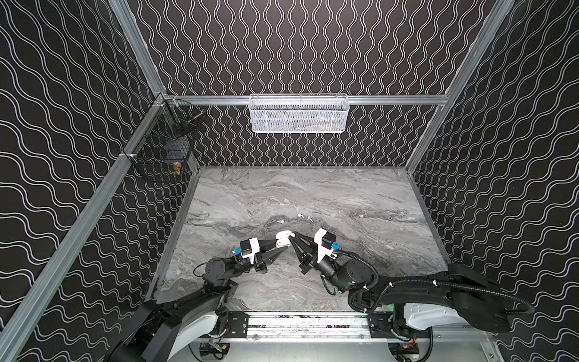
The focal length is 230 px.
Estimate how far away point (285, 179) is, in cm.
118.2
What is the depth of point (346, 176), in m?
1.198
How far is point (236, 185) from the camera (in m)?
1.153
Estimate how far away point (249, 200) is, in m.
1.090
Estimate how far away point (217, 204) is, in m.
1.071
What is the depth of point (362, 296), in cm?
56.1
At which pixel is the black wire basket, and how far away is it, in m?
(165, 144), 0.927 m
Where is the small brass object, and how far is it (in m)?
(177, 164), 0.836 m
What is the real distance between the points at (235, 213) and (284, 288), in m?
0.413
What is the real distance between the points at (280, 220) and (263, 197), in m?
0.170
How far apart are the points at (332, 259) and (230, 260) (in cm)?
28.2
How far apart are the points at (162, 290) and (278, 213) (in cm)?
53.8
